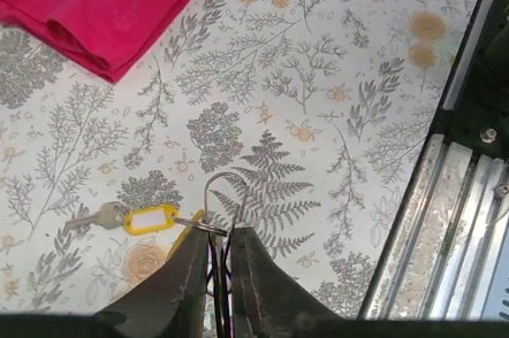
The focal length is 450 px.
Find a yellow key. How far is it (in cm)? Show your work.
Pixel: (147, 220)
Edges: (123, 225), (176, 214)
Apparent size = sqrt((176 - 123)**2 + (225 - 214)**2) = 54 px
Actual size ~ 4.8 cm
Distance = focal length * actual size / apparent size = 450 * 4.8 / 54 = 40.0 cm
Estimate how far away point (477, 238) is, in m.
0.401
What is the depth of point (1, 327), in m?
0.033
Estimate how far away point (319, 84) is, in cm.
45.6
